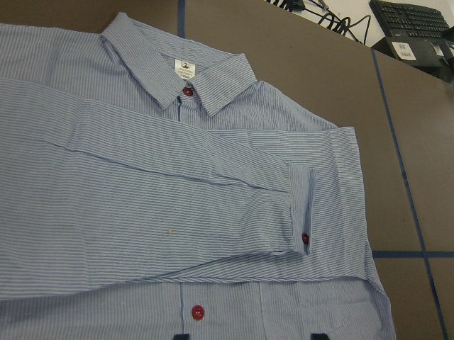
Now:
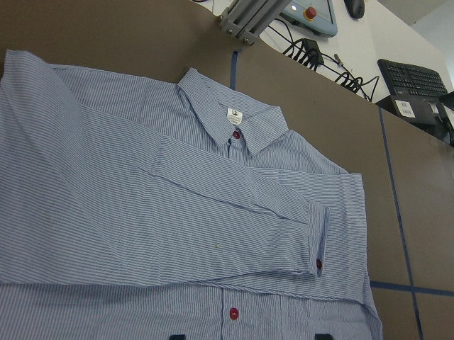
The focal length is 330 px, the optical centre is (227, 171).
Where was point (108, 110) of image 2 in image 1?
[3, 72]
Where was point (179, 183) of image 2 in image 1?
[111, 158]
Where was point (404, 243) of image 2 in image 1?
[412, 202]
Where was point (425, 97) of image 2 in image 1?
[426, 38]
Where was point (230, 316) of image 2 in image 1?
[194, 317]
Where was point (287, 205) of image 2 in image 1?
[261, 171]
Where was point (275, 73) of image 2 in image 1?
[237, 15]
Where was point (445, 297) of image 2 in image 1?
out of view
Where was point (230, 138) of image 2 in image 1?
[180, 96]
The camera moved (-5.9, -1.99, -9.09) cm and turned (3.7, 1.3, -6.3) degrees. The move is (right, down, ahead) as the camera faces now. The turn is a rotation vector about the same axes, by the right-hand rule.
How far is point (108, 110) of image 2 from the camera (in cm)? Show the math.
In image 1: (3, 72)
Lens distortion: small
Without the rotation = (3, 72) rotated by (-3.7, -1.3, 6.3) degrees = (8, 69)
Parallax in x = 8 - 108 = -100 px
Pixels from centre = 8 - 227 = -219 px
Depth = (focal length * move right - pixels from centre * move ahead) / parallax = (330 * (-5.9) - (-219) * (-9.09)) / (-100) = (-1947 - 1990.71) / (-100) = -3937.71 / (-100) = 39.4 cm
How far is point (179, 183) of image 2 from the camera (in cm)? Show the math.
In image 1: (111, 158)
Lens distortion: small
Without the rotation = (111, 158) rotated by (-3.7, -1.3, 6.3) degrees = (104, 166)
Parallax in x = 104 - 179 = -75 px
Pixels from centre = 104 - 227 = -123 px
Depth = (focal length * move right - pixels from centre * move ahead) / parallax = (330 * (-5.9) - (-123) * (-9.09)) / (-75) = (-1947 - 1118.07) / (-75) = -3065.07 / (-75) = 40.9 cm
